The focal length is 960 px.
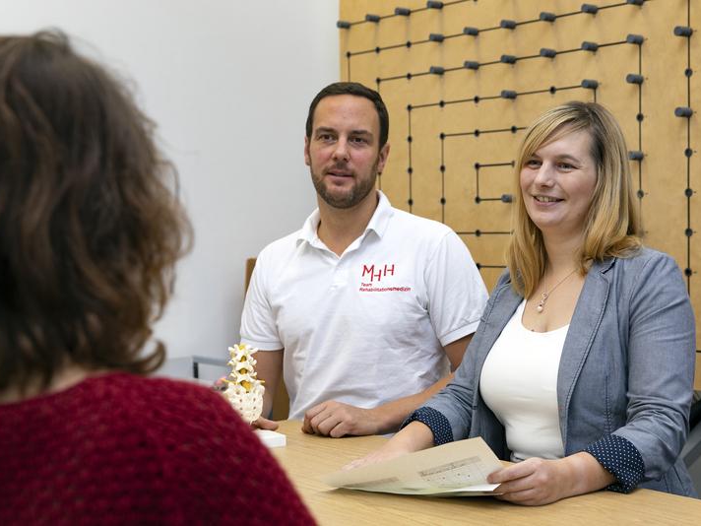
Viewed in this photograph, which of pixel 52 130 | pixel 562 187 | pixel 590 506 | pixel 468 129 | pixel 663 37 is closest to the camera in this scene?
pixel 52 130

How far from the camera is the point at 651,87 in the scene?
10.2 feet

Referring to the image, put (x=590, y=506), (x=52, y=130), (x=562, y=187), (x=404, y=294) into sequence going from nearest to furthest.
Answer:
(x=52, y=130)
(x=590, y=506)
(x=562, y=187)
(x=404, y=294)

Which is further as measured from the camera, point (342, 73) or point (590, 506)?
point (342, 73)

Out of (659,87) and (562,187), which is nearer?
(562,187)

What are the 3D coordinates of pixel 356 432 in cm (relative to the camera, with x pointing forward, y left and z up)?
(218, -1, -38)

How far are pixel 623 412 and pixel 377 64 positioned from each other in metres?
2.49

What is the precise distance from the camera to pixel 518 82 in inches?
139

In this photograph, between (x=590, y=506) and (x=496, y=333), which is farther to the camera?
(x=496, y=333)

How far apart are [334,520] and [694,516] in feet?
1.82

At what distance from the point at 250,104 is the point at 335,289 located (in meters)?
1.59

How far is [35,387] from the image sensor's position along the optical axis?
0.69m

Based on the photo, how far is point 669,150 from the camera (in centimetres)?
306

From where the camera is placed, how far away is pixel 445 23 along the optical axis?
380 centimetres

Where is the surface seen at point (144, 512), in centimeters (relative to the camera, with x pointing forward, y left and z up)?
(66, 14, -17)

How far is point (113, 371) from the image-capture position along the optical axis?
720 millimetres

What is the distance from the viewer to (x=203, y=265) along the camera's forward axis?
3.78m

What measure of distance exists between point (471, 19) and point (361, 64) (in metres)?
0.62

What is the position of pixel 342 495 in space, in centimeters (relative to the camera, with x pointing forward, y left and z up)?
(163, 1, -39)

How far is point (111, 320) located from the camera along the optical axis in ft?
2.27

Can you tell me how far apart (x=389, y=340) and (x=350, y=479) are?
3.23 ft

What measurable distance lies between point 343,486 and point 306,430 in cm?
57

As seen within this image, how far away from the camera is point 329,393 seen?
8.55ft
